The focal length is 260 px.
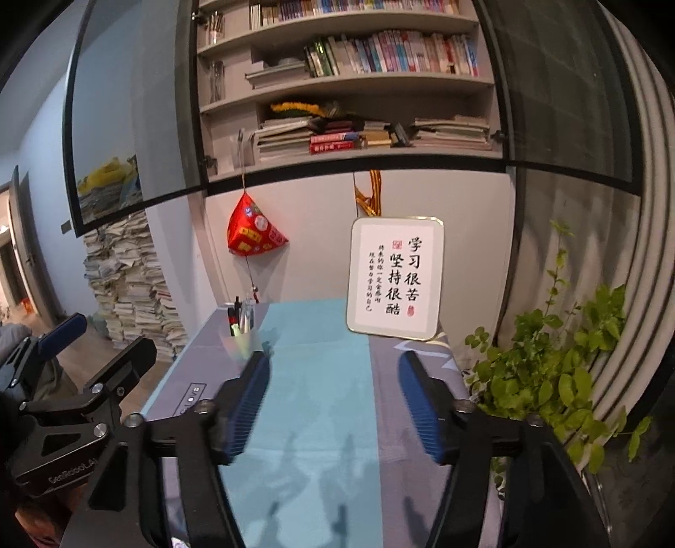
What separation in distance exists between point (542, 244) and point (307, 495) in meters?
0.913

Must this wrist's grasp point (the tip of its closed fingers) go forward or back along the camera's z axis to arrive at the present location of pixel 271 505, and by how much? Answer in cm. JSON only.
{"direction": "forward", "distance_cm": 10.1}

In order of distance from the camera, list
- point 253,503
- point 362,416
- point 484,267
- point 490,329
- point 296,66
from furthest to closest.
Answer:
point 490,329
point 484,267
point 296,66
point 362,416
point 253,503

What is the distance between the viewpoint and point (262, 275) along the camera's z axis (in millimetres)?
904

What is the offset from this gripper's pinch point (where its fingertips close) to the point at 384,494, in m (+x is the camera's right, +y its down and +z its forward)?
(0.057, 0.213, 0.107)

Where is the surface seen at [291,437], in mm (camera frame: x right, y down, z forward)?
(-64, 218, 331)

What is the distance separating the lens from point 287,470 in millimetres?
279

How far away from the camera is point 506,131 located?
23.06 inches

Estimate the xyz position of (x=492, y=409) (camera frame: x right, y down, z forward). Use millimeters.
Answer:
(416, 325, 545)

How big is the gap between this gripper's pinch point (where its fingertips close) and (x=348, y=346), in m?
0.390

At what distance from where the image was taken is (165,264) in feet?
2.810

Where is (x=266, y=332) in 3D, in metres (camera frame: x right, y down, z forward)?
(-0.160, 0.103, 0.580)

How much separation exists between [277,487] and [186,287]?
85.1 cm

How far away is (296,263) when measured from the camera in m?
0.870

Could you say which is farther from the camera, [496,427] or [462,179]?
[462,179]

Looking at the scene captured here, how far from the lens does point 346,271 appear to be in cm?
86.6

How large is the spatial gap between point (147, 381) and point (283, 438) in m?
1.281

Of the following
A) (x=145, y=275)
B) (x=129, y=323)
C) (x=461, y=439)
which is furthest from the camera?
(x=129, y=323)

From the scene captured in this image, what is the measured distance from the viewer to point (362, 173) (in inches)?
28.21

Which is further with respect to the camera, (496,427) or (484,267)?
(484,267)

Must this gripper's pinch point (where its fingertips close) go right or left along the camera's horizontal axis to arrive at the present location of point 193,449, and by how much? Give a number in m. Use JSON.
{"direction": "left", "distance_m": 0.042}

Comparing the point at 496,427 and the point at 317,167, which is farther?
the point at 317,167

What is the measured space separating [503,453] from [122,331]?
187.3 cm

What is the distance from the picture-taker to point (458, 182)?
2.265 ft

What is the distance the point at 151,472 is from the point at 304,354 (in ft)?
1.499

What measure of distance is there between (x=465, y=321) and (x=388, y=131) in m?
0.776

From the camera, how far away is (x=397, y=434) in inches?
12.47
